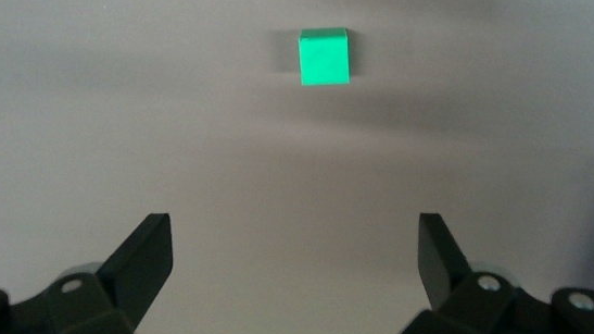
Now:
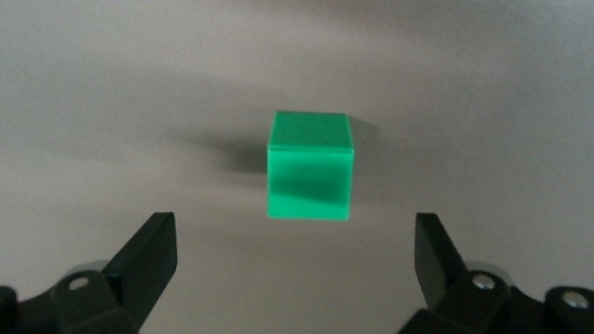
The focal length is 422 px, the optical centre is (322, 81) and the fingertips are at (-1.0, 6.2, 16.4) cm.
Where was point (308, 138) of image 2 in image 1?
[323, 35]
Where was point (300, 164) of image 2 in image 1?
[318, 47]
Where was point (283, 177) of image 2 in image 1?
[309, 57]
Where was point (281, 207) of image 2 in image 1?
[312, 78]
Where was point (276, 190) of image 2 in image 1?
[305, 66]
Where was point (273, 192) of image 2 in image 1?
[303, 67]
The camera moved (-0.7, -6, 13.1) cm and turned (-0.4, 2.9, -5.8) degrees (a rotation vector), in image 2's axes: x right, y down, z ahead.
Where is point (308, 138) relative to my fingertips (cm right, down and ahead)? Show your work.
In image 1: (323, 35)
Lens distortion: small
Without the rotation = (323, 35) rotated by (0.4, -2.9, 5.8) degrees = (306, 31)
Parallax in y = 31 − 138 = -107 px
Pixels from centre = 31 − 81 = -50 px
Depth = (focal length × move down − pixels from centre × move ahead) / parallax = (422 × (-6) − (-50) × 13.1) / (-107) = (-2532 − (-655)) / (-107) = -1877 / (-107) = 17.5 cm
Right of the camera = (x − centre x) × depth / focal length = (308 − 322) × 17.5 / 422 = -0.6 cm
Down from the camera = (y − centre y) × depth / focal length = (138 − 81) × 17.5 / 422 = 2.4 cm
From the fingertips = (right, down, depth) − fingertips = (-0.6, 2.4, 17.5) − (-1.0, 6.2, 16.4) = (0.4, -3.8, 1.1) cm
Would the fingertips close on that exact spot? no
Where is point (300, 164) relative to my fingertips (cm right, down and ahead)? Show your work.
In image 1: (318, 47)
Lens distortion: small
Without the rotation = (318, 47) rotated by (0.4, -2.9, 5.8) degrees = (300, 43)
Parallax in y = 43 − 164 = -121 px
Pixels from centre = 43 − 81 = -38 px
Depth = (focal length × move down − pixels from centre × move ahead) / parallax = (422 × (-6) − (-38) × 13.1) / (-121) = (-2532 − (-497.8)) / (-121) = -2034.2 / (-121) = 16.8 cm
Right of the camera = (x − centre x) × depth / focal length = (300 − 322) × 16.8 / 422 = -0.9 cm
Down from the camera = (y − centre y) × depth / focal length = (164 − 81) × 16.8 / 422 = 3.3 cm
From the fingertips = (right, down, depth) − fingertips = (-0.9, 3.3, 16.8) − (-1.0, 6.2, 16.4) = (0.1, -2.9, 0.4) cm
Would the fingertips close on that exact spot? no
